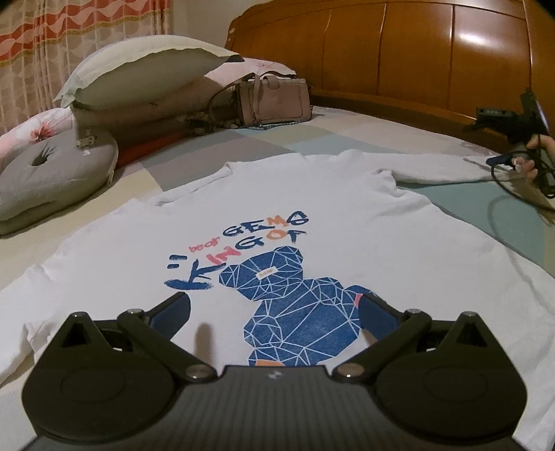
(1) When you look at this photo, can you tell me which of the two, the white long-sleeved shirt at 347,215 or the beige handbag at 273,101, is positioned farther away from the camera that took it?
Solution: beige handbag
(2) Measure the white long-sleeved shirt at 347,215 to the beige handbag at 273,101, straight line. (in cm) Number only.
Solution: 52.6
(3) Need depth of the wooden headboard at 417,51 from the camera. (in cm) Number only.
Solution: 56.8
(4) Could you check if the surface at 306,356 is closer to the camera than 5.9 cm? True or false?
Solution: False
